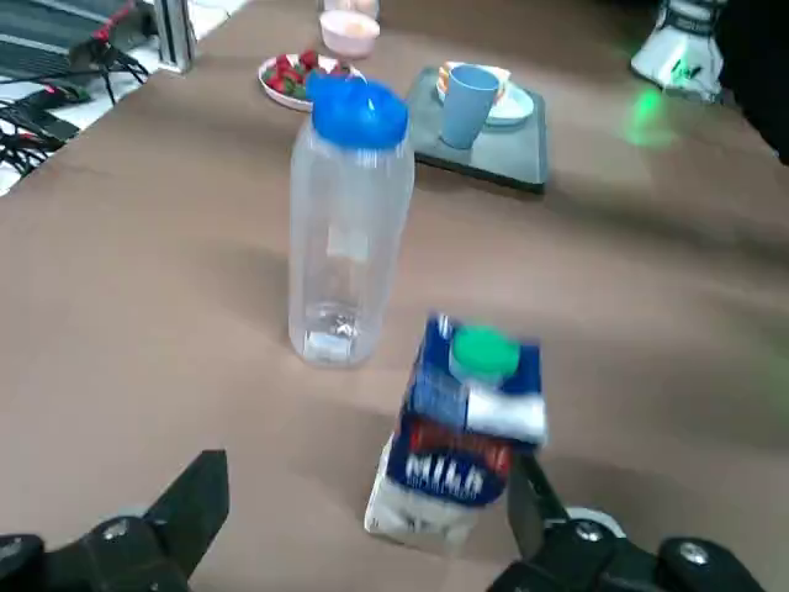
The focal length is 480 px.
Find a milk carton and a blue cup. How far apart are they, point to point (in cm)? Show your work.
Milk carton: at (472, 410), depth ≈ 24.0 cm
Blue cup: at (472, 91), depth ≈ 68.1 cm
Offset in the image plane ≈ 36.2 cm
Depth offset = 68.1 - 24.0 = 44.1 cm
Distance = sqrt(offset in the image plane^2 + depth offset^2) = sqrt(36.2^2 + 44.1^2) = 57.1 cm
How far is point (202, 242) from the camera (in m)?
0.544
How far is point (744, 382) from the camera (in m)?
0.543
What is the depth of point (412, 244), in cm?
60.2
